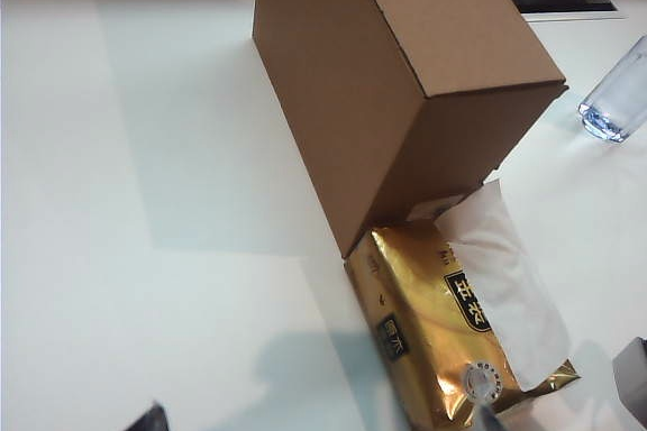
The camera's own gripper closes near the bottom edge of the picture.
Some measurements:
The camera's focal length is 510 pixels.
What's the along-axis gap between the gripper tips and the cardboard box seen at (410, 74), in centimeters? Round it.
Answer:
18 centimeters
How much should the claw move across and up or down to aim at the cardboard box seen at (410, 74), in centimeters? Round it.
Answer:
right 3 centimeters / up 2 centimeters
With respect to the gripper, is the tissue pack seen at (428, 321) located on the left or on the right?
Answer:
right
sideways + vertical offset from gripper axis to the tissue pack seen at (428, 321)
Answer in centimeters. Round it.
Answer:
right 4 centimeters / down 12 centimeters
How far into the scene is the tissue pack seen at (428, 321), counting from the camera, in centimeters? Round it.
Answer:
31 centimeters
